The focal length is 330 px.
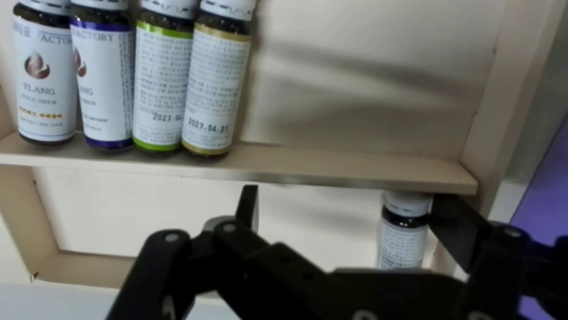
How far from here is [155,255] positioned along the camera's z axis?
0.324 ft

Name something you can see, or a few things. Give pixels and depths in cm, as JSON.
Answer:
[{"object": "lone bottle", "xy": [403, 238], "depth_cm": 17.3}]

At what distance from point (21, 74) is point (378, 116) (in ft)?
0.546

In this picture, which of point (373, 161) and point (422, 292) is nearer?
point (422, 292)

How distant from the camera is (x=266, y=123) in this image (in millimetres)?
171

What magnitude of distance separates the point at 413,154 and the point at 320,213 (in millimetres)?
62

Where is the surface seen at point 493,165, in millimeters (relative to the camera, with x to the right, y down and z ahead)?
(94, 2, 148)

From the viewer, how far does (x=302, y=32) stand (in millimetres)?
149

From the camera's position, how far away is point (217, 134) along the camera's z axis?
0.504 ft

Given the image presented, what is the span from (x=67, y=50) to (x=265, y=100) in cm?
9.0

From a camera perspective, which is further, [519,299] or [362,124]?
[362,124]

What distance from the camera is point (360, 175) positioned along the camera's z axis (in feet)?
0.498

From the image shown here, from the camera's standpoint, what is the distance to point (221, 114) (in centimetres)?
14.9

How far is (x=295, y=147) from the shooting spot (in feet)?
0.577

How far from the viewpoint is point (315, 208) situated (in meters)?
0.192

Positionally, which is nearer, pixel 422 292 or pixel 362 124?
pixel 422 292

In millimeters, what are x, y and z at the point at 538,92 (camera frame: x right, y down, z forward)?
(118, -32, 153)

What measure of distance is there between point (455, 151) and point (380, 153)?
38mm
